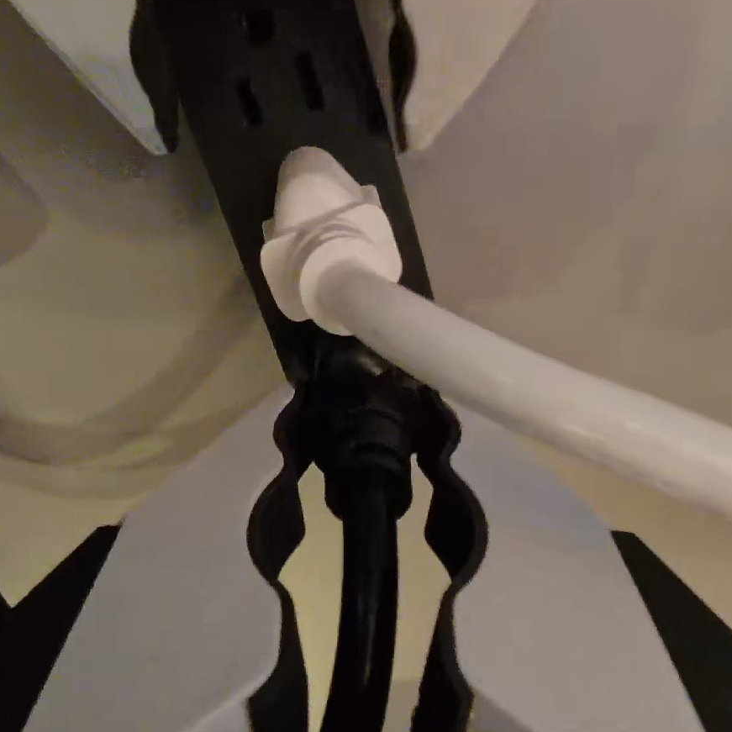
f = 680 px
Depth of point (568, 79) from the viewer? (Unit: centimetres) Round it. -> 17 centimetres
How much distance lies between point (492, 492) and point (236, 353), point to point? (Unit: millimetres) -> 102 millimetres
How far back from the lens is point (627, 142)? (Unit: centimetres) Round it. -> 17 centimetres
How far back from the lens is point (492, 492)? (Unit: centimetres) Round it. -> 10 centimetres
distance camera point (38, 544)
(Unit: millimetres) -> 198 millimetres
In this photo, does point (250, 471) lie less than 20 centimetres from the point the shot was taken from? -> Yes
